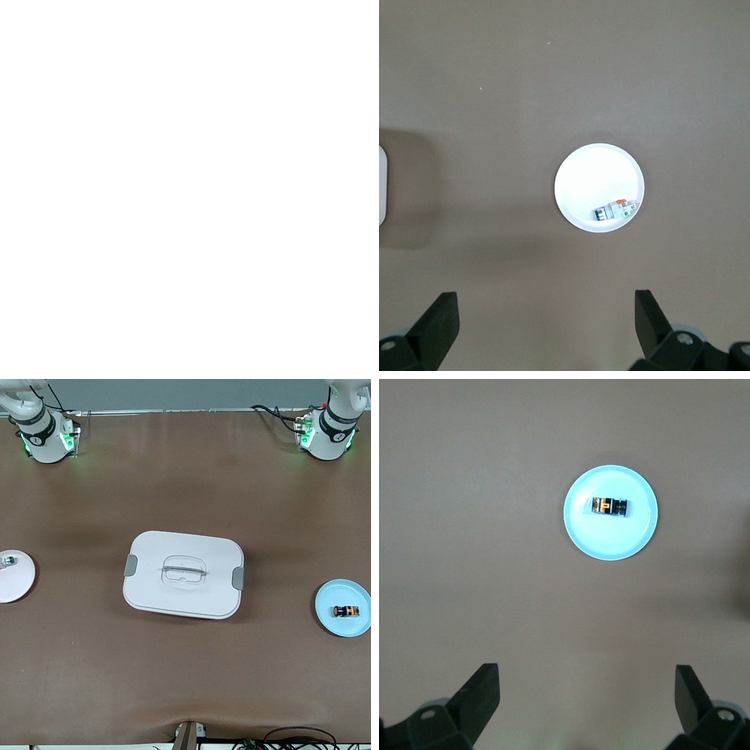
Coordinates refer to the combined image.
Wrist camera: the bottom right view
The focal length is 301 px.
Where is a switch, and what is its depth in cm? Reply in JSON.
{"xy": [611, 507], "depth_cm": 57.4}
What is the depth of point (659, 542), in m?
0.616
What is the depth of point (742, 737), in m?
0.097
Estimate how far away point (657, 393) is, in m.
0.570
